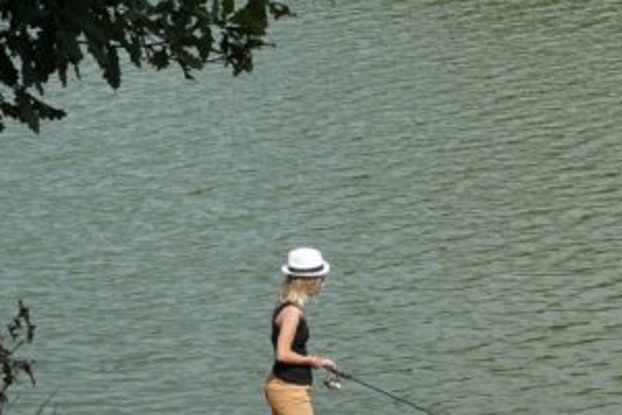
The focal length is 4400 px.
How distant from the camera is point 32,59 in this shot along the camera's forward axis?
1416 cm

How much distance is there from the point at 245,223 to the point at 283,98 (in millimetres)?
10327

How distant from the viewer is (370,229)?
44124 millimetres

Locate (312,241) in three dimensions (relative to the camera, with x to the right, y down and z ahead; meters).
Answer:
(0.01, 0.34, 43.19)

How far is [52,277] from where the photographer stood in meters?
40.9

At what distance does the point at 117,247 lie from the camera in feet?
140

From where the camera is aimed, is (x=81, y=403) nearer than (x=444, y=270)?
Yes

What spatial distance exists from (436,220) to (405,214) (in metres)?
0.52

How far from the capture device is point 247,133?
169 ft

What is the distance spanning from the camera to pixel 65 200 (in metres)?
45.9

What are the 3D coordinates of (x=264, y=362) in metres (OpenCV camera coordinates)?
(-0.39, 1.28, 36.49)

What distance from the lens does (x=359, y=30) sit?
61.2 m

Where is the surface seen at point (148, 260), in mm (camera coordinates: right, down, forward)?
(-1553, 504, 42023)

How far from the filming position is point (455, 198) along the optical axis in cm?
4634

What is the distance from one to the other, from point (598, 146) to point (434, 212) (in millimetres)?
5548

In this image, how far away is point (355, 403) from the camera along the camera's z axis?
35.2 metres

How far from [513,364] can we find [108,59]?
885 inches

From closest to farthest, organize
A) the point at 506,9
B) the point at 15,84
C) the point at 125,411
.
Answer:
the point at 15,84
the point at 125,411
the point at 506,9

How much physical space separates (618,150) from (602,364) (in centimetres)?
1334

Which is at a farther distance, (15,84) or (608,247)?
(608,247)

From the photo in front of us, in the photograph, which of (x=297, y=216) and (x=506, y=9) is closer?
(x=297, y=216)

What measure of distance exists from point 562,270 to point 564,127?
33.4 feet

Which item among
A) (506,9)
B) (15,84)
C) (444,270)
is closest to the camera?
(15,84)
